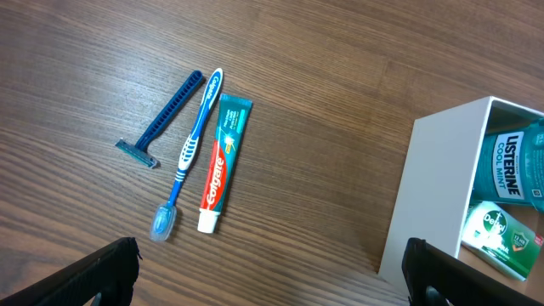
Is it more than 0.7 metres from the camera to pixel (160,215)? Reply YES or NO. NO
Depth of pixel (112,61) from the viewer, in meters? About 0.293 metres.
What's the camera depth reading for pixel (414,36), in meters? Roughly 0.334 metres.
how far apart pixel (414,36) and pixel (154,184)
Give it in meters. 0.347 metres or so.
